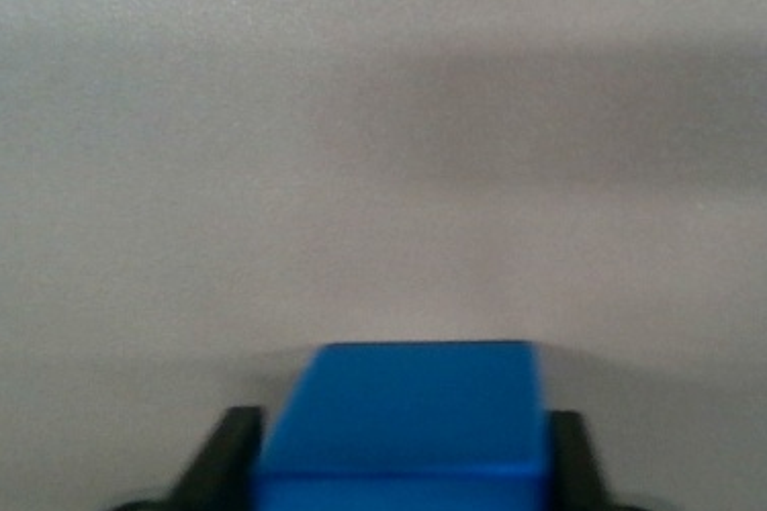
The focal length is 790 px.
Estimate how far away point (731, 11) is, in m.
0.153
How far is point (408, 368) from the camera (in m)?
0.158
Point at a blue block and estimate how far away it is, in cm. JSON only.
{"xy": [403, 462], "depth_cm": 12.7}
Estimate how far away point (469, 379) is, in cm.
15.4
